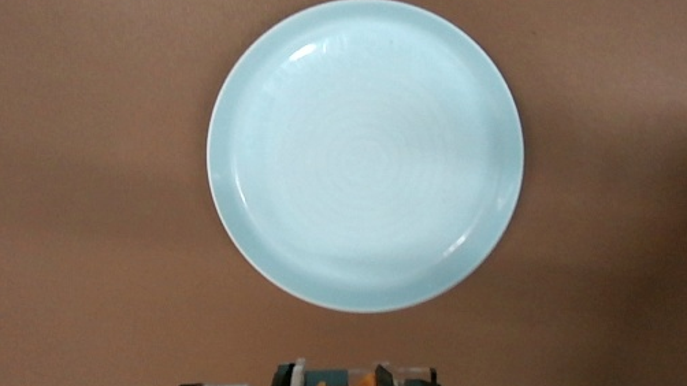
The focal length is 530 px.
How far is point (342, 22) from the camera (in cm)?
29.8
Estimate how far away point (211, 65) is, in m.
0.317
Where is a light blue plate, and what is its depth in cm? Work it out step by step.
Pixel: (366, 145)
Endpoints: (208, 155), (522, 155)
Apparent span = 522 − 208 = 314 px
Real span ≈ 18.7 cm
Distance = focal length × real span ÷ apparent span = 530 × 18.7 ÷ 314 = 31.6 cm
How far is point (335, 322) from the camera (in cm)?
36.5
